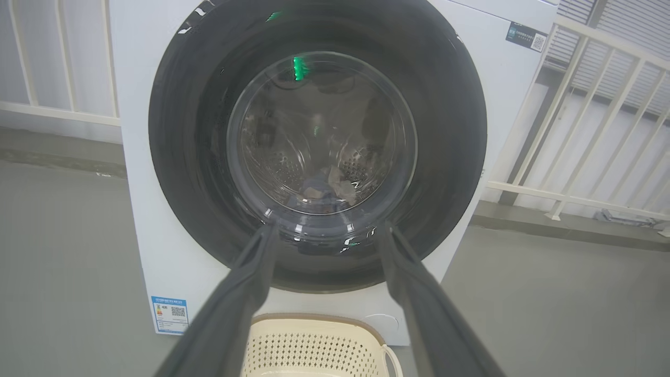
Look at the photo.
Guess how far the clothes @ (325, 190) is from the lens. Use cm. The depth is 44.5 centimeters.
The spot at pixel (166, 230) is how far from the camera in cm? Maybe 42.6 centimeters.
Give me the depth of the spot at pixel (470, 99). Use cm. It's roughly 33.7 centimeters from the lens.
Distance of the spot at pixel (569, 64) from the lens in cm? It's roughly 122.3 centimeters from the lens.
